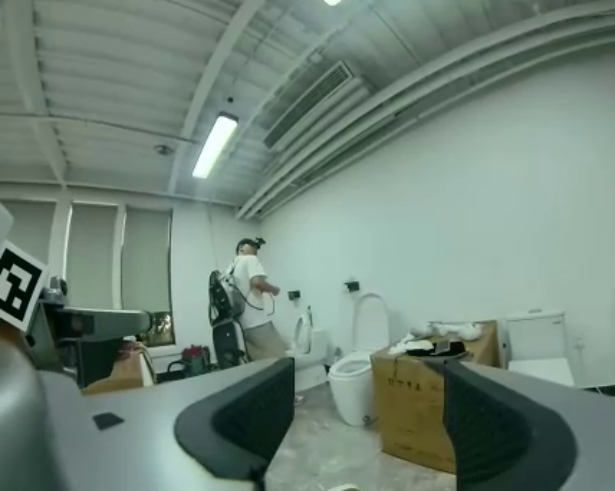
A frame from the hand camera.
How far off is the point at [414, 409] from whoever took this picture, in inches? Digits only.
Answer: 31.3
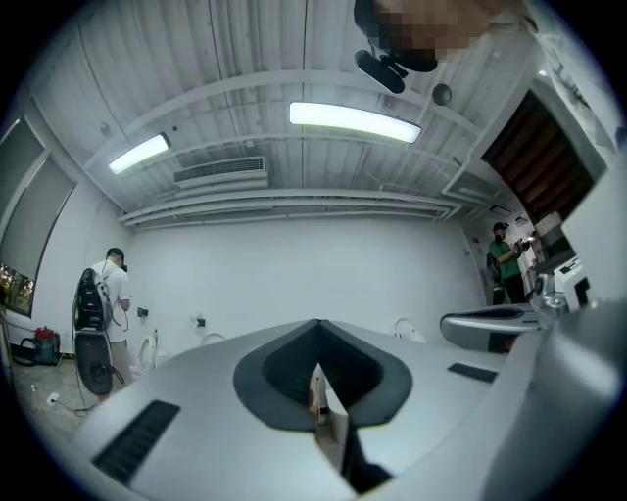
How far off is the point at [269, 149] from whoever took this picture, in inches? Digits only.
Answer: 59.7
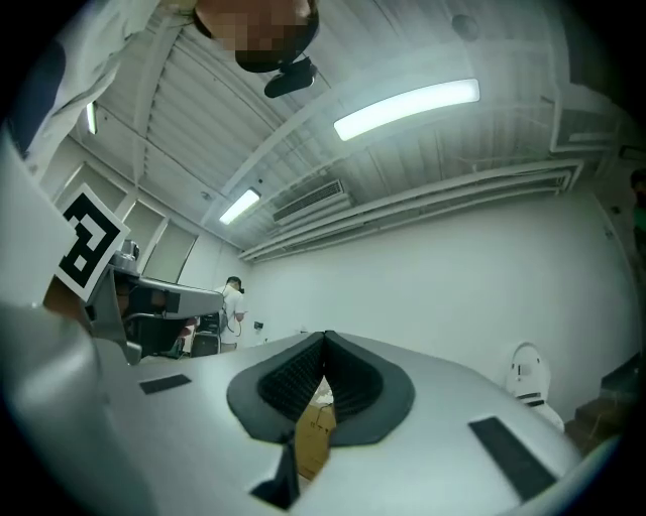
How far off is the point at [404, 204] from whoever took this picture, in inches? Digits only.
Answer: 64.3
